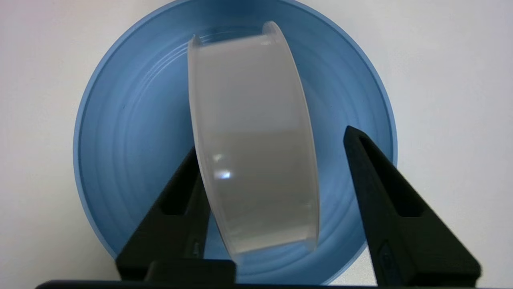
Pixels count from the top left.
Work out how far the tub seen at x=252, y=137 is from the camera's viewpoint. (in centimetres) About 8.9cm.
Sanity check: how long is the tub seen at x=252, y=137 really? (in centimetres) About 8.6cm.
Is the tub seen at x=252, y=137's width bigger than 2cm? Yes.
